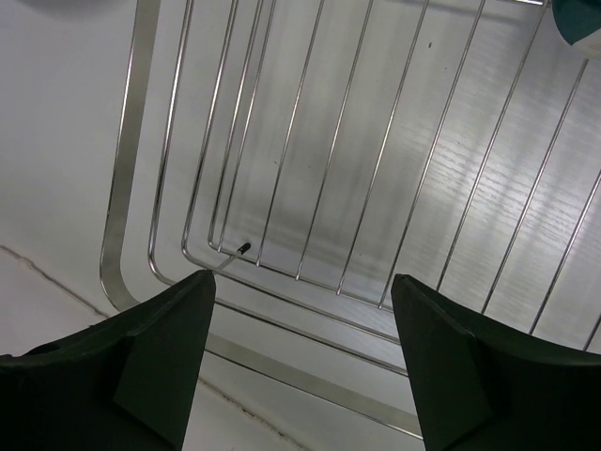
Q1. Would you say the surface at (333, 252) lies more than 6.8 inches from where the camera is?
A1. yes

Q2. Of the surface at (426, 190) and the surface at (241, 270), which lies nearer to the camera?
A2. the surface at (426, 190)

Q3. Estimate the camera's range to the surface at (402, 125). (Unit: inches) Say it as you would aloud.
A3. ten inches

